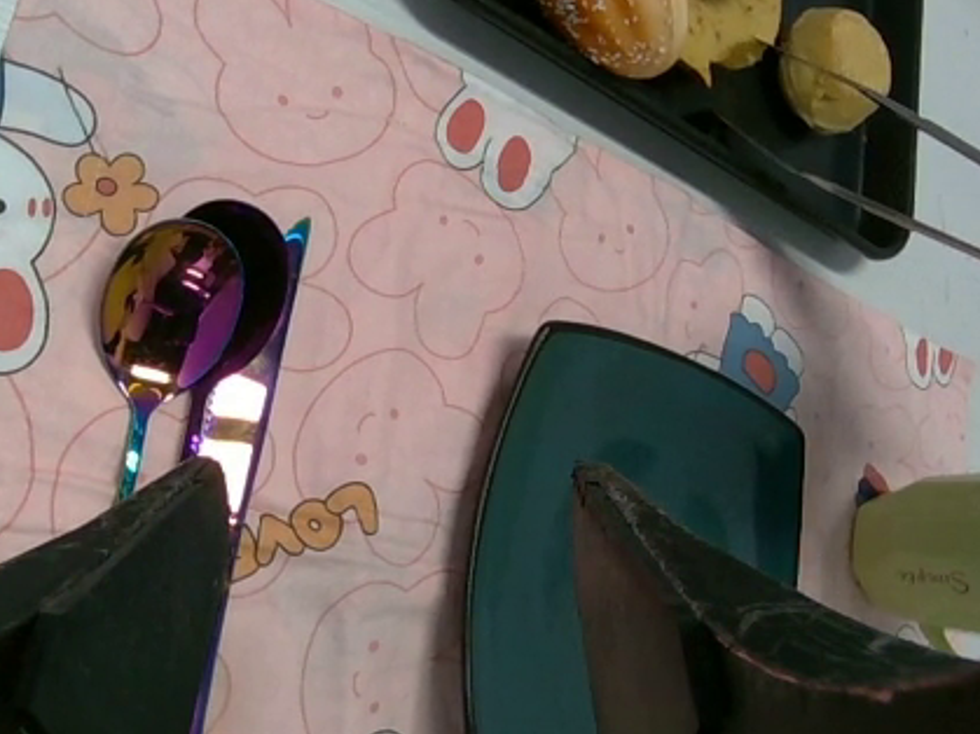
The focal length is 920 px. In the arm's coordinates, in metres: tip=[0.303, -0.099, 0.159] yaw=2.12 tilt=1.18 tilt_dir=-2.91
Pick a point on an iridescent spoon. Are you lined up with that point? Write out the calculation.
Iridescent spoon: pixel (174, 293)
Going straight down, the gripper lands at: (108, 509)
Gap right in the picture ≈ 0.003 m
Gap up in the picture ≈ 0.057 m
Picture right, in the arm's axes = (cos(yaw), sin(yaw)) = (cos(2.12), sin(2.12)) = (-0.522, 0.853)
Picture up, in the arm's axes = (-sin(yaw), cos(yaw)) = (-0.853, -0.522)
Move = gap right × picture right + gap up × picture up = 0.003 × (-0.522, 0.853) + 0.057 × (-0.853, -0.522) = (-0.050, -0.027) m
New position = tip + move = (0.303, -0.099) + (-0.050, -0.027) = (0.253, -0.126) m
Distance to move = √((-0.050)² + (-0.027)²) = 0.057 m
Lined up (within 0.02 m)? 0.057 ≥ 0.02, so no
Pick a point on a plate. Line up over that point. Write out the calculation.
Plate: pixel (611, 398)
Going straight down, the gripper lands at: (108, 509)
Gap right in the picture ≈ 0.182 m
Gap up in the picture ≈ 0.048 m
Picture right, in the arm's axes = (cos(yaw), sin(yaw)) = (cos(2.12), sin(2.12)) = (-0.522, 0.853)
Picture up, in the arm's axes = (-sin(yaw), cos(yaw)) = (-0.853, -0.522)
Move = gap right × picture right + gap up × picture up = 0.182 × (-0.522, 0.853) + 0.048 × (-0.853, -0.522) = (-0.136, 0.130) m
New position = tip + move = (0.303, -0.099) + (-0.136, 0.130) = (0.167, 0.031) m
Distance to move = √((-0.136)² + 0.130²) = 0.188 m
Lined up already (within 0.02 m)? 0.188 ≥ 0.02, so no
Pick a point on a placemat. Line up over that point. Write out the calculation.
Placemat: pixel (169, 78)
Going straight down, the gripper lands at: (108, 509)
Gap right in the picture ≈ 0.006 m
Gap up in the picture ≈ 0.133 m
Picture right, in the arm's axes = (cos(yaw), sin(yaw)) = (cos(2.12), sin(2.12)) = (-0.522, 0.853)
Picture up, in the arm's axes = (-sin(yaw), cos(yaw)) = (-0.853, -0.522)
Move = gap right × picture right + gap up × picture up = 0.006 × (-0.522, 0.853) + 0.133 × (-0.853, -0.522) = (-0.117, -0.064) m
New position = tip + move = (0.303, -0.099) + (-0.117, -0.064) = (0.186, -0.163) m
Distance to move = √((-0.117)² + (-0.064)²) = 0.133 m
Lined up already (within 0.02 m)? 0.133 ≥ 0.02, so no
